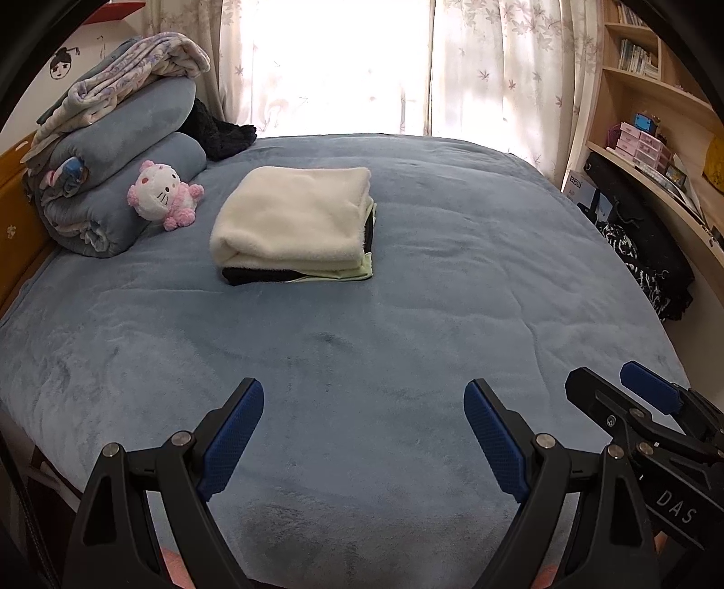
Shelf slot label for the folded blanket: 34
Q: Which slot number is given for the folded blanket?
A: The folded blanket's slot number is 34.
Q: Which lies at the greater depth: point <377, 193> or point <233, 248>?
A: Point <377, 193>, by depth.
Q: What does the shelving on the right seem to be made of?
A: Light-coloured wood
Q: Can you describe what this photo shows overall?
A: A bed with a blue-grey cover fills most of the view, with folded fabric, rolled bedding and a plush toy on it. Behind it are bright curtained windows, and wooden shelves holding various items stand on the right. Black gripper parts with blue pads are visible along the bottom and right edges.
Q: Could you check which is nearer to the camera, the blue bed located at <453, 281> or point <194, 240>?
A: The blue bed located at <453, 281> is closer.
